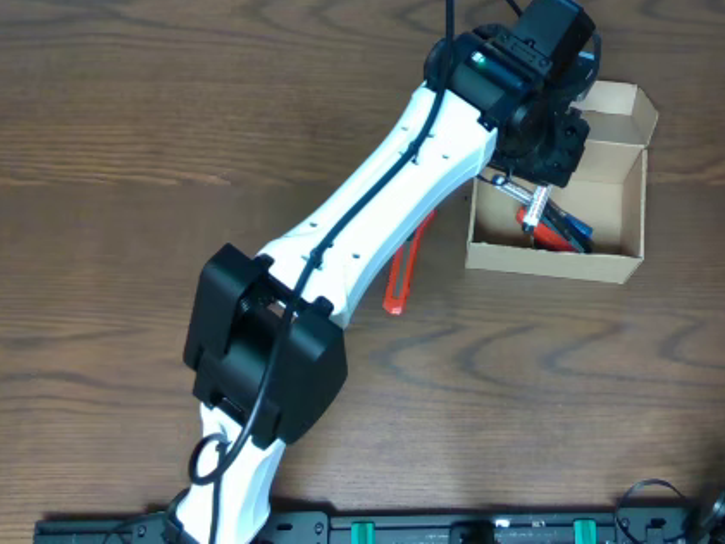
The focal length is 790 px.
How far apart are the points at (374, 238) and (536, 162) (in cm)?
25.9
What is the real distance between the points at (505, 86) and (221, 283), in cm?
23.0
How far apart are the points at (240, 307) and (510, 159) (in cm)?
27.9
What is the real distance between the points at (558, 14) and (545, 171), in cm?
15.7
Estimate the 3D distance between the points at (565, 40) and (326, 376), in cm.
31.8
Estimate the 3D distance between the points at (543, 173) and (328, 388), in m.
0.297
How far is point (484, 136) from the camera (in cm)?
52.7
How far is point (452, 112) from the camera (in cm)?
52.9
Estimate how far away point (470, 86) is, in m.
0.538
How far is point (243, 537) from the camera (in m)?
0.661
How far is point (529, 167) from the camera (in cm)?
71.3
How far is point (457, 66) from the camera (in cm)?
54.4
